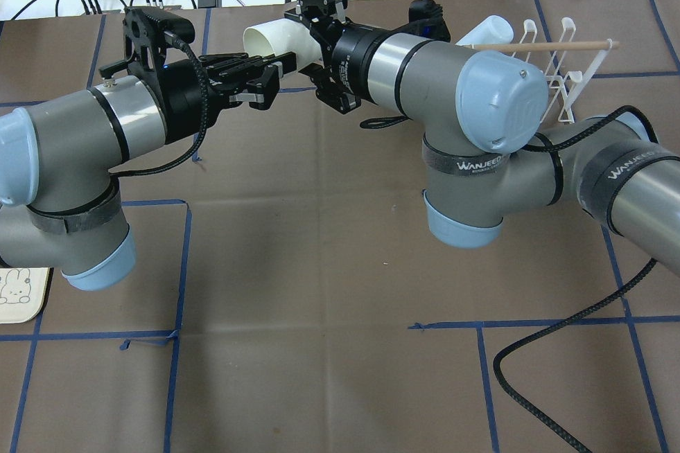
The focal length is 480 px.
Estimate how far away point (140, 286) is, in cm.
83.3
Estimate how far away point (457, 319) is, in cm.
77.9
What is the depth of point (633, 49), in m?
0.985
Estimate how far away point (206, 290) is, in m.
0.826
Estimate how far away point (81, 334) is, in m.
0.803
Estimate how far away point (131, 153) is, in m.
0.454
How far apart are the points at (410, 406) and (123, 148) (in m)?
0.564
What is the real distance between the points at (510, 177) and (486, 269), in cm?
40.3
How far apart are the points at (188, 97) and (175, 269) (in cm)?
44.8
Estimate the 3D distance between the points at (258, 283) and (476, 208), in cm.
46.2
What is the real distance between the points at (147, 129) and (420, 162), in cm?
57.4
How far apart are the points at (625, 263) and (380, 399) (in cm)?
46.6
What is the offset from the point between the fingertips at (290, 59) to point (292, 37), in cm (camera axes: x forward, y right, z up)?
-0.6, 0.2, 2.5
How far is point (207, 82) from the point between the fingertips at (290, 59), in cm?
13.6
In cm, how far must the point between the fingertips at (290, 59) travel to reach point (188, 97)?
16.0
